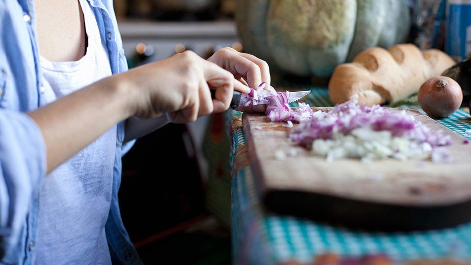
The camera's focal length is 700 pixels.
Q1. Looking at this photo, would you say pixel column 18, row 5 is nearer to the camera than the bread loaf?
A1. Yes

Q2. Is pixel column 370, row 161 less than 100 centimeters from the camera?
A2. Yes

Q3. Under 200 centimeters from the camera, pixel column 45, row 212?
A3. Yes

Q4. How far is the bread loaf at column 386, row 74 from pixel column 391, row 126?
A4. 33.3 centimeters

